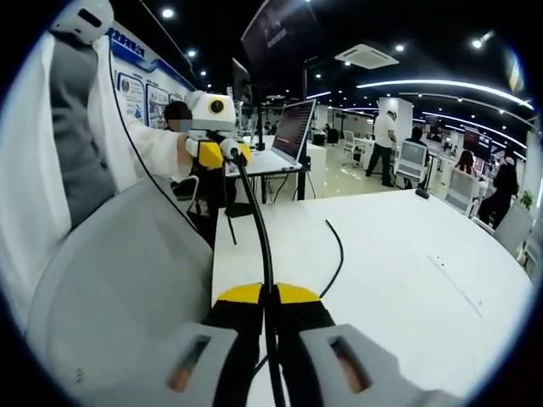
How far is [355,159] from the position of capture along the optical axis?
4.144m

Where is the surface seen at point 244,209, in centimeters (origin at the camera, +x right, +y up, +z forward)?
(-9.3, -2.0, 60.9)

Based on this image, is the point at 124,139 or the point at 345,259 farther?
the point at 345,259

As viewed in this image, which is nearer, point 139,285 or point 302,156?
point 139,285

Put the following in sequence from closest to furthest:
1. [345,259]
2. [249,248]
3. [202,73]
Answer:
[345,259]
[249,248]
[202,73]

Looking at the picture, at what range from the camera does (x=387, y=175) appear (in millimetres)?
2941

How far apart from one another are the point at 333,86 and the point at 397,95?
232.6 centimetres

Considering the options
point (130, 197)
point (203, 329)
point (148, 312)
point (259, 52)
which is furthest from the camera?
point (259, 52)

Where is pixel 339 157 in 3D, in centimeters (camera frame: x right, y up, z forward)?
(190.0, 130.9, 461.7)

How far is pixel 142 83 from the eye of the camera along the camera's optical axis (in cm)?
149.0

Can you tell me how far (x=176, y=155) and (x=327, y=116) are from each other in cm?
564.8

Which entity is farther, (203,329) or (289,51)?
(289,51)

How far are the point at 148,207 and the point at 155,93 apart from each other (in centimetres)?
281.5

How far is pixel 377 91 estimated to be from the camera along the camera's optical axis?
4.271 meters

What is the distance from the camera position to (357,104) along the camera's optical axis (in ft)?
15.279

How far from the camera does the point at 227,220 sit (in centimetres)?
57.6

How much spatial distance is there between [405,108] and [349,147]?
10.012 ft

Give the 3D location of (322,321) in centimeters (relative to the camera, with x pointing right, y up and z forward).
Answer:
(2.2, -5.0, 6.2)

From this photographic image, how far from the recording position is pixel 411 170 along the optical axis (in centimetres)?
197.1

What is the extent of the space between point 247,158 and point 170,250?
0.236 metres

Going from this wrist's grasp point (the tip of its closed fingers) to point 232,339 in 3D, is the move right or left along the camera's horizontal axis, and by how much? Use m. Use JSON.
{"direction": "left", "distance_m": 0.018}

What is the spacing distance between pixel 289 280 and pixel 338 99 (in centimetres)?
589.1

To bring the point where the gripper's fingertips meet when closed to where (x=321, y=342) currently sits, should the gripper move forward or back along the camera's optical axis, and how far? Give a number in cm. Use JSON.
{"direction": "back", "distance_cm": 7.8}

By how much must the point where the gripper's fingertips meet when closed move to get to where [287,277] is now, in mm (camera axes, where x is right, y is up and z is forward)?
(29, -96, 232)

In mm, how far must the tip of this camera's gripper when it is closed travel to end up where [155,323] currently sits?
216

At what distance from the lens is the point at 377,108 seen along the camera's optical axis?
4584 millimetres

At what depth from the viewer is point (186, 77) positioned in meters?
3.026
